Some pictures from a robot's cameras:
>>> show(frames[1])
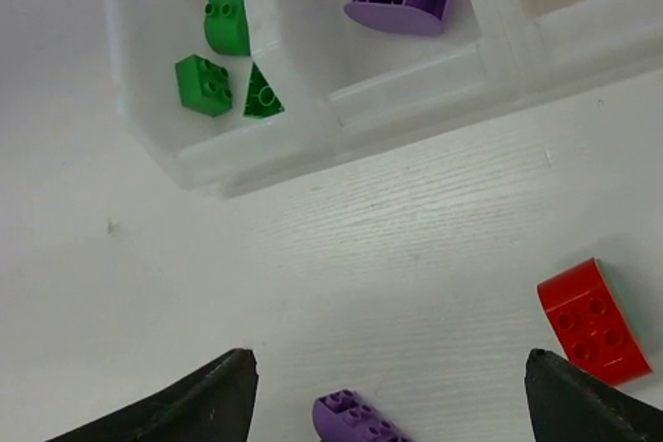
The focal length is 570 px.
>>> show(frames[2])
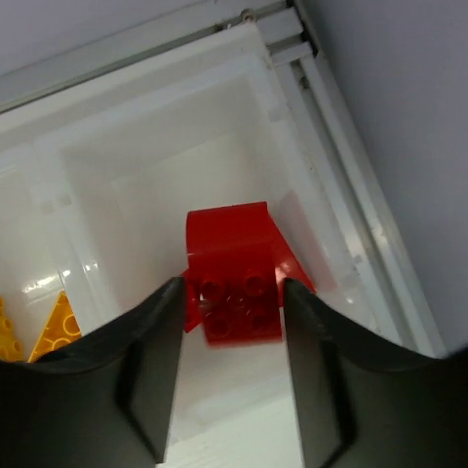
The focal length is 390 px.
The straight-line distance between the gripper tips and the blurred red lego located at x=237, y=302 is 0.008 m.
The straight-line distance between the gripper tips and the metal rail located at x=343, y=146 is 0.168 m.
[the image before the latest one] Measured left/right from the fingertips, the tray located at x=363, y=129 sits 0.016 m left.
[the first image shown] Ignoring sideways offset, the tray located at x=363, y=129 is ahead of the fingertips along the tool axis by 0.201 m.
